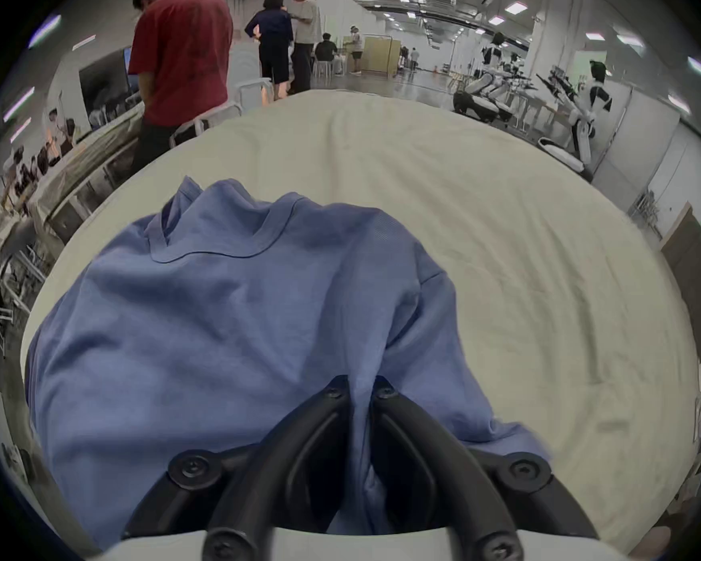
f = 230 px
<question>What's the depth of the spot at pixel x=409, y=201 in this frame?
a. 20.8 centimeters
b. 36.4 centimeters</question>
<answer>a</answer>
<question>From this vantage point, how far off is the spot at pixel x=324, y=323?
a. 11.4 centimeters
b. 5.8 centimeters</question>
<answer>a</answer>
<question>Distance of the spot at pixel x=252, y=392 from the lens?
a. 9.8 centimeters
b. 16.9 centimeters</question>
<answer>a</answer>
